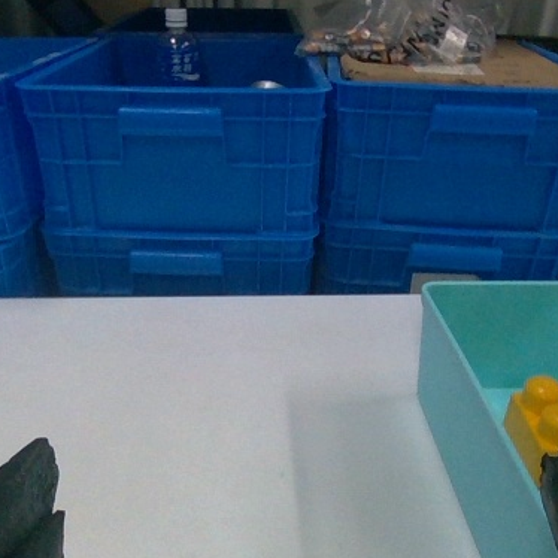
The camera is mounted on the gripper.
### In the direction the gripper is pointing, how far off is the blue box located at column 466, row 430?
20.5 cm

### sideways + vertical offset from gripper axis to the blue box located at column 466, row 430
right by 12.2 cm, down by 18.2 cm

